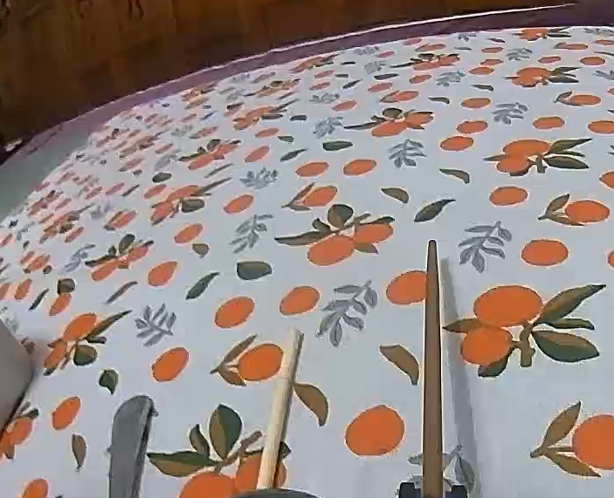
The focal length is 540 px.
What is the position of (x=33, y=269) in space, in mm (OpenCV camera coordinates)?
(-240, 5, 428)

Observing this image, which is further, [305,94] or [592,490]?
[305,94]

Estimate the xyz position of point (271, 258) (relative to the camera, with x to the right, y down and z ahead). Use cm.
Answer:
(-1.9, 0.5, 29.1)

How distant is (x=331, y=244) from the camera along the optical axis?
281 millimetres

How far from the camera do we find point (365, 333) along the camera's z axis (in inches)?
8.65

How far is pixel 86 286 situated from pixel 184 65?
124.2cm

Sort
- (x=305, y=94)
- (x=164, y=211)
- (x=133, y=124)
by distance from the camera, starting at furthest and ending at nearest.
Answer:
(x=133, y=124), (x=305, y=94), (x=164, y=211)

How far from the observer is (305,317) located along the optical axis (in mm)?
241

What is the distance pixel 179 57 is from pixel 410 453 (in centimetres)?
148.2

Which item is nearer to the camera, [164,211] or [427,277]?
[427,277]

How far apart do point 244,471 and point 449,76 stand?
37.0cm

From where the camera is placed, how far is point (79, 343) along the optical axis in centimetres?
30.1

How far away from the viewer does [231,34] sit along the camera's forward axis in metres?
1.353

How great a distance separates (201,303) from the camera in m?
0.281

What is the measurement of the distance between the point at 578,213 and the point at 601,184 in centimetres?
3.1

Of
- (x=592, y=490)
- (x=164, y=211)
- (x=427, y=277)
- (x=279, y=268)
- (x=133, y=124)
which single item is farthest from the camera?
(x=133, y=124)

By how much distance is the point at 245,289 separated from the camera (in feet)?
0.907

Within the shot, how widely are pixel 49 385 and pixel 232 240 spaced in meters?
0.138

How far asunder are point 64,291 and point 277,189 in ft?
0.550

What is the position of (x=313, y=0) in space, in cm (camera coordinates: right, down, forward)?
(-1.4, -61.2, 122.5)

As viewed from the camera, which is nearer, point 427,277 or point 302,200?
point 427,277

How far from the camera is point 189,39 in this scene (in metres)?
1.412

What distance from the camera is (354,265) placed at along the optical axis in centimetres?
25.9
